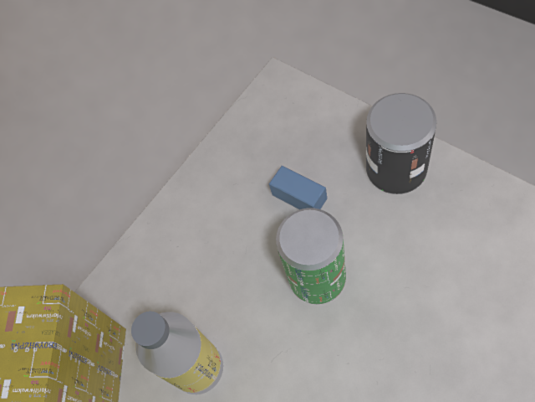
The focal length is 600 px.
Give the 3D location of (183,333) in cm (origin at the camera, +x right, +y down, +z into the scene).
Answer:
(-7.6, 12.0, 54.3)

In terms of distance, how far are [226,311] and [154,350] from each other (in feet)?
0.569

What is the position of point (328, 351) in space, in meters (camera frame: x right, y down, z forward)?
(0.067, 0.164, 0.653)

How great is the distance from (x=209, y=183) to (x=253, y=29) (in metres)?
1.298

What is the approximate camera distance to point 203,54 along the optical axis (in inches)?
76.10

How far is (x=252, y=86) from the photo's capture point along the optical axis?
2.710 feet

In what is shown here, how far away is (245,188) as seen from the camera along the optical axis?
757mm

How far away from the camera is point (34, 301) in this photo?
545 mm

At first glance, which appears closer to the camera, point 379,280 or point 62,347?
point 62,347

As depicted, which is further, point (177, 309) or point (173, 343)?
point (177, 309)

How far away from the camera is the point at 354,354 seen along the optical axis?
648mm

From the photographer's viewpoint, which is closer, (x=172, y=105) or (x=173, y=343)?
(x=173, y=343)

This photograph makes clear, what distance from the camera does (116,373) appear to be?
661 mm

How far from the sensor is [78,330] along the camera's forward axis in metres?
0.576

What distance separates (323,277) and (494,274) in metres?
0.208

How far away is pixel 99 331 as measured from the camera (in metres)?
0.624

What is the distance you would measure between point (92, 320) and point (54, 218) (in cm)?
121.9
